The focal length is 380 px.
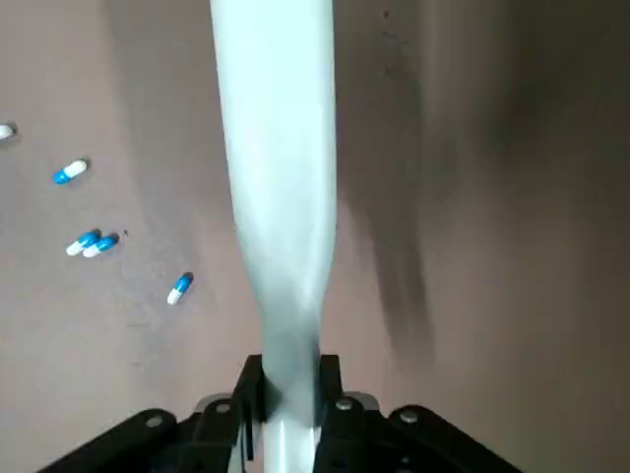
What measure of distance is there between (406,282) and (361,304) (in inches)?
1.28

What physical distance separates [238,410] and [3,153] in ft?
0.720

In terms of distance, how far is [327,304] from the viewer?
0.251 metres

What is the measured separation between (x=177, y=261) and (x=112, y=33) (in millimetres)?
133

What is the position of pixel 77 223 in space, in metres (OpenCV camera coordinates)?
(-0.147, -0.009, 0.233)

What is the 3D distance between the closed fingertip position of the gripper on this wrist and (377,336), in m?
0.115

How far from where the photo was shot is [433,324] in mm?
257

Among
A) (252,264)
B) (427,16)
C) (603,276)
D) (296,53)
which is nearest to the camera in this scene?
(296,53)

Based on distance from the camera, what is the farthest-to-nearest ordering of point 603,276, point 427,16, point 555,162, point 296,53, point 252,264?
1. point 603,276
2. point 555,162
3. point 427,16
4. point 252,264
5. point 296,53

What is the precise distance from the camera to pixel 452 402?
0.274 meters

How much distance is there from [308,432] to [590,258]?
0.728ft

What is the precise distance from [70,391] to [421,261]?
0.847ft

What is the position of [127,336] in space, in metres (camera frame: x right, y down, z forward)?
(-0.127, 0.066, 0.255)

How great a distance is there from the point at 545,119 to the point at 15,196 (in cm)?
32.1

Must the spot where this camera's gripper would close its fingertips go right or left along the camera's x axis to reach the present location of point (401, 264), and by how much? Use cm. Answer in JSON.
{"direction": "right", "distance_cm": 6.3}

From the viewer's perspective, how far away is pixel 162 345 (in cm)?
25.7

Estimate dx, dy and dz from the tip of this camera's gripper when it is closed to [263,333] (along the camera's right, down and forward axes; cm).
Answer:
(-1.0, -2.2, -2.6)

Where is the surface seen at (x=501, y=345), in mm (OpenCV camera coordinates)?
(128, 74, 263)

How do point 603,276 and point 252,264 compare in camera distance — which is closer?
point 252,264

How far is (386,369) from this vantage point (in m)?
0.265

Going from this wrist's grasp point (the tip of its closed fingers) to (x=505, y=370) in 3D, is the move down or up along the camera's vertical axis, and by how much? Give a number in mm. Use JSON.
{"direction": "down", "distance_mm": 39}

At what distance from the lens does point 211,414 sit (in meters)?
0.105

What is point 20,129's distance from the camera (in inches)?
8.57

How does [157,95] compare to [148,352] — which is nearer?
[157,95]

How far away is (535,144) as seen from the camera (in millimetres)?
228

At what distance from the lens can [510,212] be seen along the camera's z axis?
238mm

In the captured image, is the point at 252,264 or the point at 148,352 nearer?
the point at 252,264
